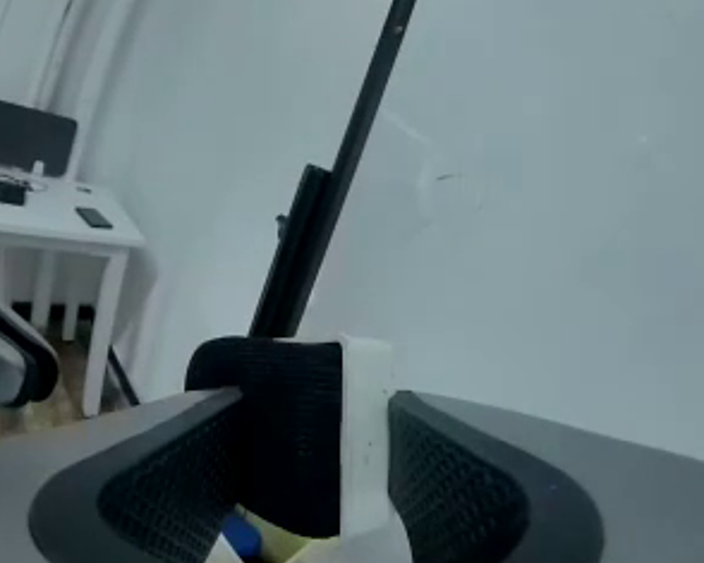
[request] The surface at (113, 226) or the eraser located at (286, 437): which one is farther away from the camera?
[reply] surface at (113, 226)
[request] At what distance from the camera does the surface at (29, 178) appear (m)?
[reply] 0.985
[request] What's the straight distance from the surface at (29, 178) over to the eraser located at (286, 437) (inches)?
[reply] 58.8
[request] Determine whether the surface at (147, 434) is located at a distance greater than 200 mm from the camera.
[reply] Nope
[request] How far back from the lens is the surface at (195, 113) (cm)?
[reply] 103.9
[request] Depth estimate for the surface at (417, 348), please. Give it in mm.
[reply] 218
